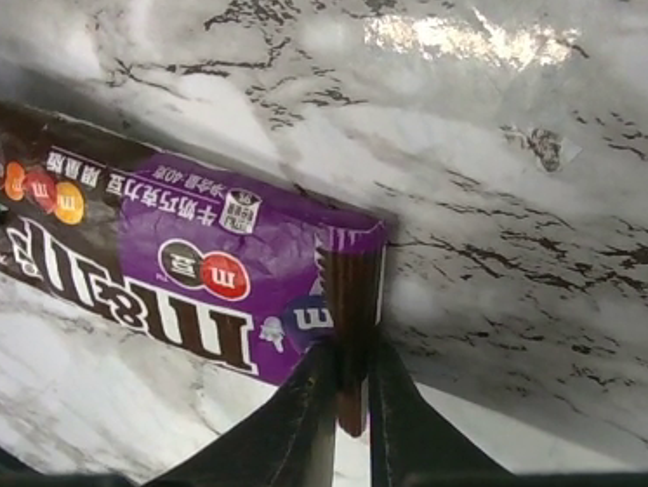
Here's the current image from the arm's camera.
camera to the surface at <631, 399> longer than camera to the packet at <153, 256>? Return JSON.
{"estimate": false}
depth from camera for the surface at <218, 171>
Measure in millimetres. Return JSON.
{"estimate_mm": 142}
Which is more close to camera, the surface at <21, 72> or the surface at <296, 60>? Return JSON.
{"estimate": "surface at <296, 60>"}
